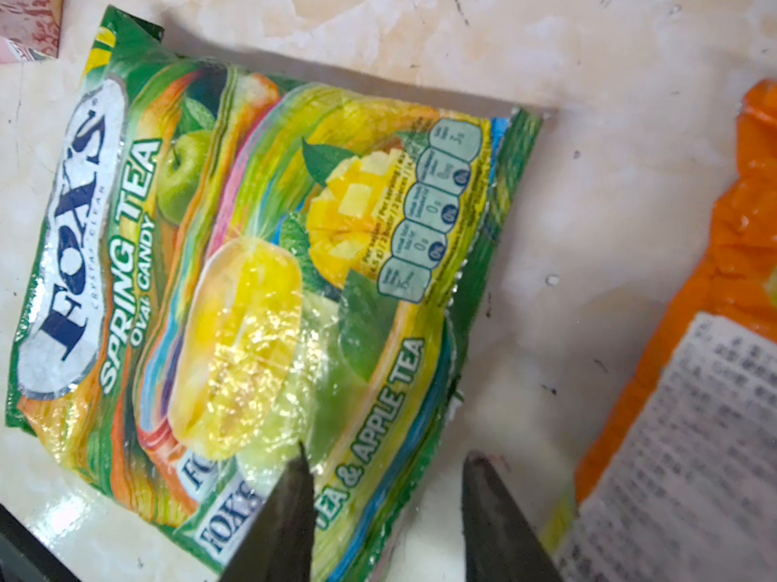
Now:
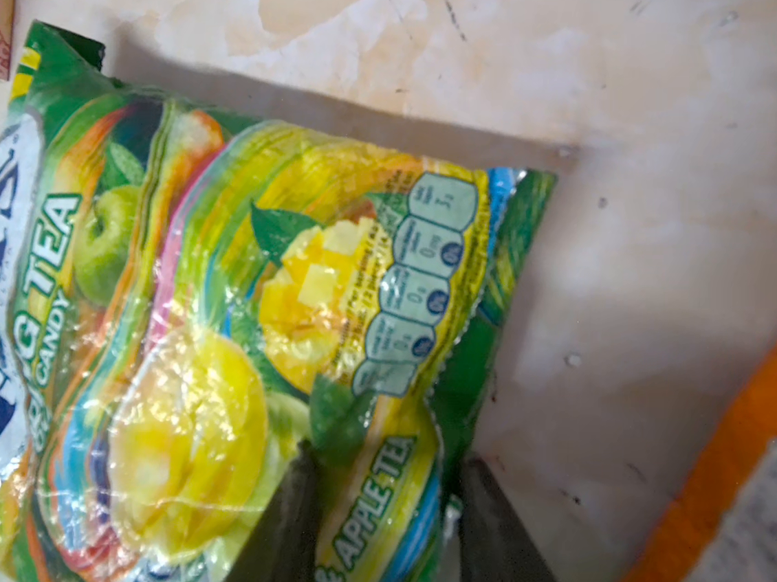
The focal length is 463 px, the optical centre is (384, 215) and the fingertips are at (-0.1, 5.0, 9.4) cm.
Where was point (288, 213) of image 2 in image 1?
[332, 147]
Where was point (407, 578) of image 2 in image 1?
[413, 454]
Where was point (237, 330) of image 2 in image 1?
[286, 238]
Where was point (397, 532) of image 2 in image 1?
[405, 426]
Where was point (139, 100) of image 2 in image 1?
[206, 66]
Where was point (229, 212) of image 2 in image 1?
[285, 147]
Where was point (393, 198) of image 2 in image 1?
[417, 135]
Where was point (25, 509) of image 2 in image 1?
[116, 392]
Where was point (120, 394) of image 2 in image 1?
[191, 294]
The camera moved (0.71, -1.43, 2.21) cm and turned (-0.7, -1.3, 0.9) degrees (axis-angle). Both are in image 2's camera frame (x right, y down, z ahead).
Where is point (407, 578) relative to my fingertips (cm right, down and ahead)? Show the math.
Match in image 1: (413, 454)
Lens distortion: small
With the camera's turn undone = (413, 454) rotated by (0.7, 1.3, -0.9) degrees = (427, 447)
Disparity in y = 447 - 578 = -131 px
Pixels from centre = 447 - 215 = 232 px
Depth = (focal length × move down - pixels from centre × move ahead) / disparity = (463 × (-1.43) - 232 × 2.21) / (-131) = (-662.09 - 512.72) / (-131) = -1174.81 / (-131) = 9.0 cm
Right of the camera ≈ 0.5 cm
Down from the camera ≈ 6.6 cm
Offset = (right, down, depth) - fingertips = (0.5, 6.6, 9.0) - (-0.1, 5.0, 9.4) = (0.6, 1.6, -0.4) cm
Between the fingers? maybe
